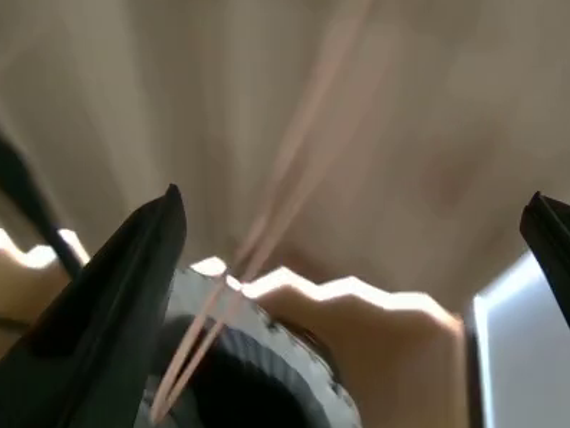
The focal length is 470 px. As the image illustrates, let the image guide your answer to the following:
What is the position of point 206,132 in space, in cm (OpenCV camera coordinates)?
(-12.8, -13.3, 78.1)

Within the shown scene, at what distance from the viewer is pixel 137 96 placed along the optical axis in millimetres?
710

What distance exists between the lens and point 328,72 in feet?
2.174

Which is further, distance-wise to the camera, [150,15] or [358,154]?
[358,154]

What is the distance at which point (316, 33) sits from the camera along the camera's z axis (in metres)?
0.623

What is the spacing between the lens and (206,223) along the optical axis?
1.038 meters

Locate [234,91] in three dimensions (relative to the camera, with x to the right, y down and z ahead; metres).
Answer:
(-0.073, -0.183, 0.708)

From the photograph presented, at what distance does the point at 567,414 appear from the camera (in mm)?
765

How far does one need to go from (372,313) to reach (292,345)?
0.512 meters

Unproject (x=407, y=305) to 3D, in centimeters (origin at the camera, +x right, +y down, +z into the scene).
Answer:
(31.8, 23.7, 118.7)

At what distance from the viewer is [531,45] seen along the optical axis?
599 mm

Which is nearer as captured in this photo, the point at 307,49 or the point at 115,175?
the point at 307,49

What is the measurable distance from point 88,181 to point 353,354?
0.703 meters

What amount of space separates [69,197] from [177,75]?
1.499 ft

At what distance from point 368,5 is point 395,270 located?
0.723 metres

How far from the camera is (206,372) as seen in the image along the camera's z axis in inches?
38.67

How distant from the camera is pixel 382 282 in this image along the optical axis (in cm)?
121.5

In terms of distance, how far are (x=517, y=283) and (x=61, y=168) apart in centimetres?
94.5

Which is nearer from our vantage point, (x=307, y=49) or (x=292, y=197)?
(x=307, y=49)

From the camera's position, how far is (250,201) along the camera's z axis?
0.950 metres

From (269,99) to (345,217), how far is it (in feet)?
1.150
